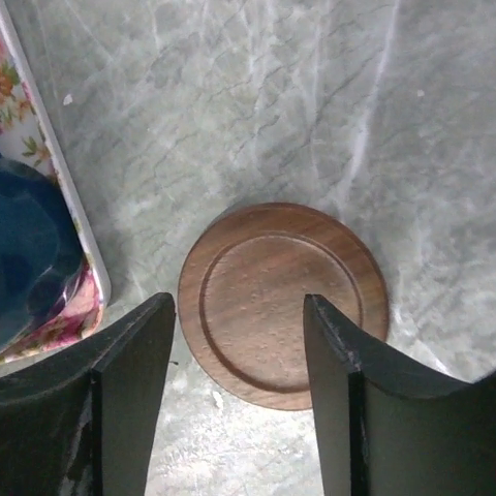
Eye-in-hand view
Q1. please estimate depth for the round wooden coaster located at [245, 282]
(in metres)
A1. approximately 0.191 m

